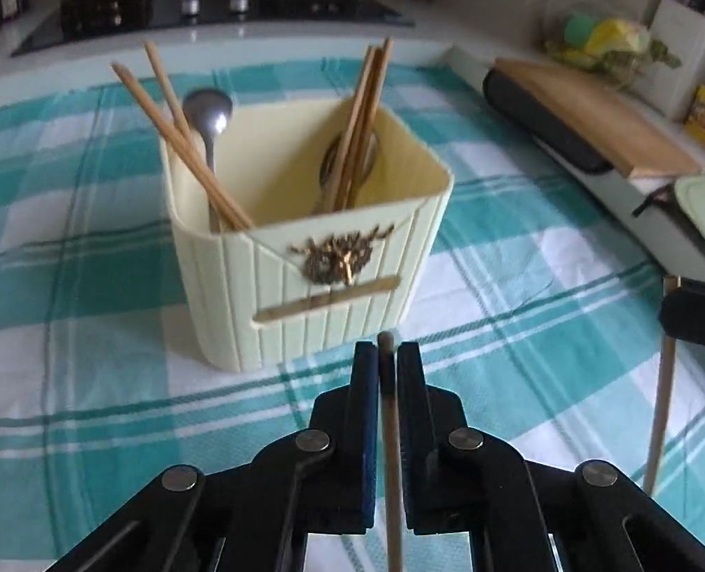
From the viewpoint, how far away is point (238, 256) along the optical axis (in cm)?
19.7

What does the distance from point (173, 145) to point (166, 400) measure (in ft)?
0.522

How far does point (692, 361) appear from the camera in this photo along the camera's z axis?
0.323 meters

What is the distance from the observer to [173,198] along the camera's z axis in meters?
0.204

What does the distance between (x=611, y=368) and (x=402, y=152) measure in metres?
0.249

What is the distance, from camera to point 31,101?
1.510 ft

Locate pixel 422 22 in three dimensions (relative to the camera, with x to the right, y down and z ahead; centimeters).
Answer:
(13.5, -53.0, 74.5)

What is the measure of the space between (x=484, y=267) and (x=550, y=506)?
12.72 inches

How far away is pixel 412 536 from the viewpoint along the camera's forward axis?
0.219 meters

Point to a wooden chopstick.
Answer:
(392,515)

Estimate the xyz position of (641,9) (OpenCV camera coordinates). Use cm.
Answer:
(60.3, -57.1, 61.2)

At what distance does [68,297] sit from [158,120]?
0.541ft

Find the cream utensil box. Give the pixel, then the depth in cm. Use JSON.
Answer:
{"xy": [316, 230], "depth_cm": 20.5}

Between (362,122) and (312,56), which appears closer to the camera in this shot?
(362,122)

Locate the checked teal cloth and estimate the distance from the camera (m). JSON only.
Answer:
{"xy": [37, 272], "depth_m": 0.295}

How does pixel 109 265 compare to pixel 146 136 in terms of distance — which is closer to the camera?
pixel 109 265

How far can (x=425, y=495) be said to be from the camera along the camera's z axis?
0.233ft

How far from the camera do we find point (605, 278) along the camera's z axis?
38.7cm

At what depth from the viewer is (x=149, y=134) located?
440 millimetres

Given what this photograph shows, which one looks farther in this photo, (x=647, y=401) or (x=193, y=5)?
(x=193, y=5)

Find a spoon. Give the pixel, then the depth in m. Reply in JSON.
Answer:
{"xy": [208, 118], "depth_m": 0.256}
